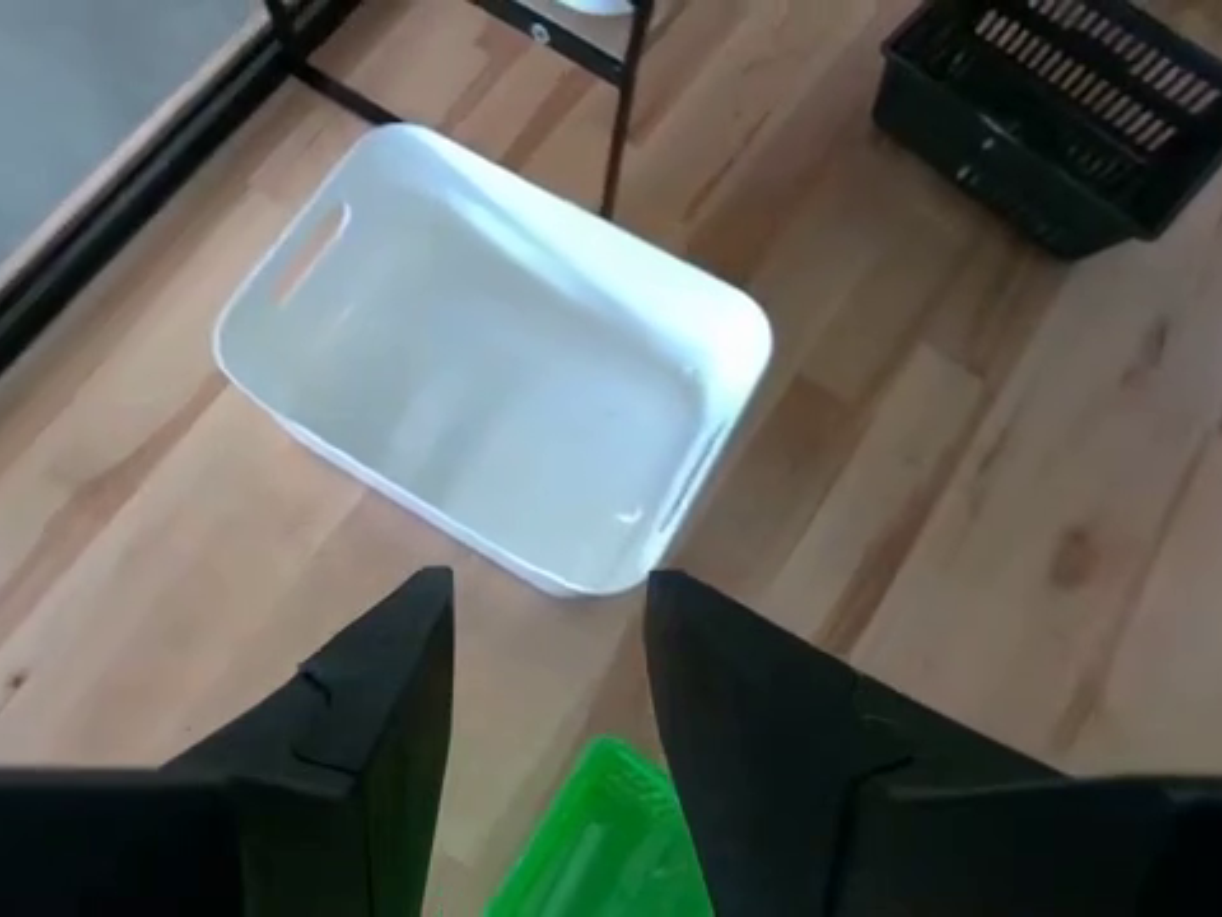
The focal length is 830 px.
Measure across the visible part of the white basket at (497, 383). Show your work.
Real size ≈ 20.5 cm
Edges: (278, 237), (707, 477)
Size in the image = √((707 − 278)² + (477 − 237)²) = 492 px
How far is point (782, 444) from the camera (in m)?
0.400
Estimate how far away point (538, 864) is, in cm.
34.1
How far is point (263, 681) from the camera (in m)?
0.367
